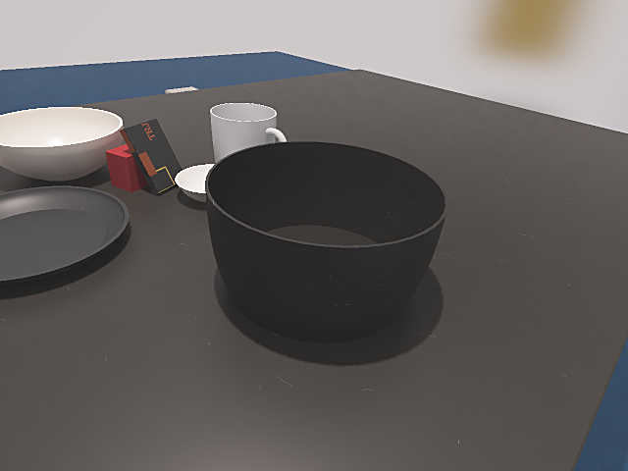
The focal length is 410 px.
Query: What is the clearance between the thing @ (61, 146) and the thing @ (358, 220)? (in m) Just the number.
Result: 0.231
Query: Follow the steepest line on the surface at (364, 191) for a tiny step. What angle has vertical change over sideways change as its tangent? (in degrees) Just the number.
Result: 84
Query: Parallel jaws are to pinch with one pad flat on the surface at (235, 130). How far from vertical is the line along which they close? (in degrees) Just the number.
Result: 89
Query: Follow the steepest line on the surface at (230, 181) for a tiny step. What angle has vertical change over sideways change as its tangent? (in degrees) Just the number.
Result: 88
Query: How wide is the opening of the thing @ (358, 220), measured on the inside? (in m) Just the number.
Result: 0.212
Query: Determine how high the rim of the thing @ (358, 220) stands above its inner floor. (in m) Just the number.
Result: 0.102
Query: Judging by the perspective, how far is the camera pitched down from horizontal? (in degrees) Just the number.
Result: 32
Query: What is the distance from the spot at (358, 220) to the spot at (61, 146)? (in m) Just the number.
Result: 0.375
